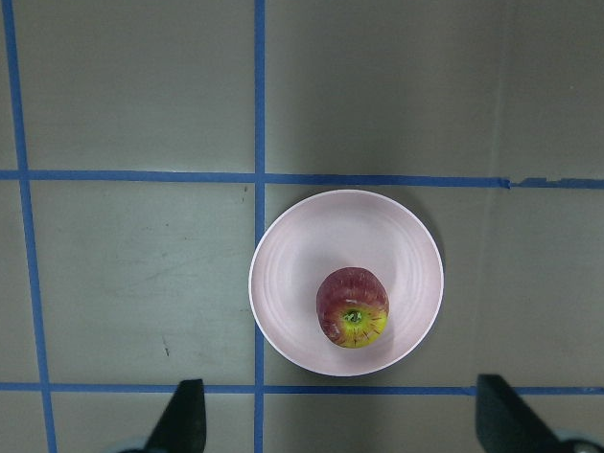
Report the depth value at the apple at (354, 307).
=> 16.2 in
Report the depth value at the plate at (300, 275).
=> 18.7 in
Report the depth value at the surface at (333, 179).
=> 18.1 in
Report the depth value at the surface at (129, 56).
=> 17.0 in
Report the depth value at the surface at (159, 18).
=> 16.8 in
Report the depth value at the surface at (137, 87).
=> 17.3 in
